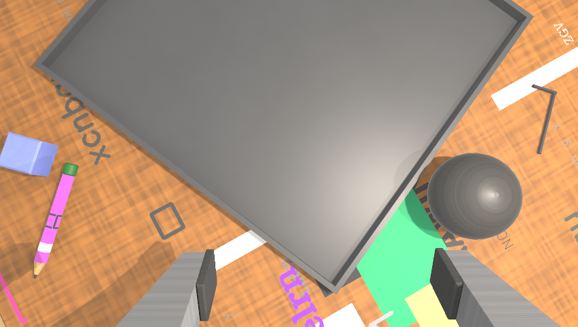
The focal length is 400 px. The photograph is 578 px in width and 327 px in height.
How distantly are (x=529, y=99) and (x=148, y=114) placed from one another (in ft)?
1.090

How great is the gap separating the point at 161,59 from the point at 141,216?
13.4 cm

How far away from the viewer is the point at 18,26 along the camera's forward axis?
0.343 meters

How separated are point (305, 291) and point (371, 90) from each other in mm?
179

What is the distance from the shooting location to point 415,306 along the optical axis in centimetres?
33.3

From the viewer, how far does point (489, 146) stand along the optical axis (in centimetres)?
34.9

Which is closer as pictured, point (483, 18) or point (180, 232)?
point (180, 232)

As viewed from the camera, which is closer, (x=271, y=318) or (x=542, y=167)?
(x=271, y=318)

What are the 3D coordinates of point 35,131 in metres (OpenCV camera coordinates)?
(-0.212, -0.026, 0.335)

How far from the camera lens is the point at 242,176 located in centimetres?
33.5

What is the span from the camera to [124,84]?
0.339m

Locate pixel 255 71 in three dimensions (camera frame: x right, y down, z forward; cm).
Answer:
(-2.9, -7.9, 34.4)

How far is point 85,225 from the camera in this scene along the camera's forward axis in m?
0.329

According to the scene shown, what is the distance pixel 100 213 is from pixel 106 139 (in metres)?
0.062

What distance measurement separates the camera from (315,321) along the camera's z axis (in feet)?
1.077

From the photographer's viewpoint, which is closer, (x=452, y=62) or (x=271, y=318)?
(x=271, y=318)

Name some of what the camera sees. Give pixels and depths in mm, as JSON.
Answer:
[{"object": "tray", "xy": [290, 102], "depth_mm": 343}, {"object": "pencil", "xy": [54, 216], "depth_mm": 319}, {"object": "ball", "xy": [474, 196], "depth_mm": 279}, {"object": "hex key", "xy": [548, 114], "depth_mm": 351}, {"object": "cube", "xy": [28, 154], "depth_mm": 306}]

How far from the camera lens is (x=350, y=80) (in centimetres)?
34.7
